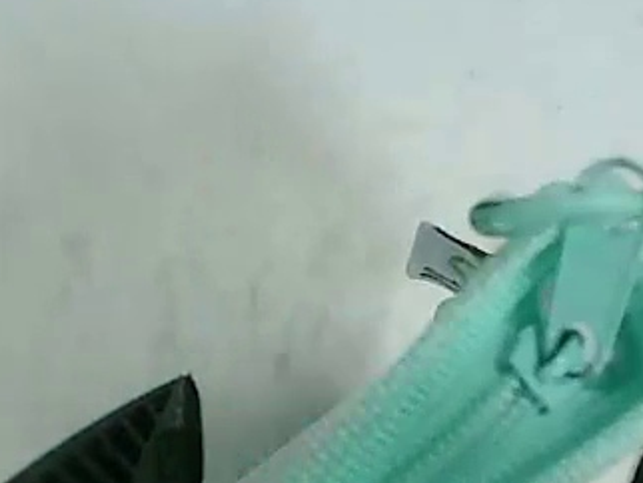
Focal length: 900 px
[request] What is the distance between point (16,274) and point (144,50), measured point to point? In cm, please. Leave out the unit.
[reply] 10.5
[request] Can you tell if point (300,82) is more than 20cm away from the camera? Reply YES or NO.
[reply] YES
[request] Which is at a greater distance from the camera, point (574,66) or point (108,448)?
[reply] point (574,66)
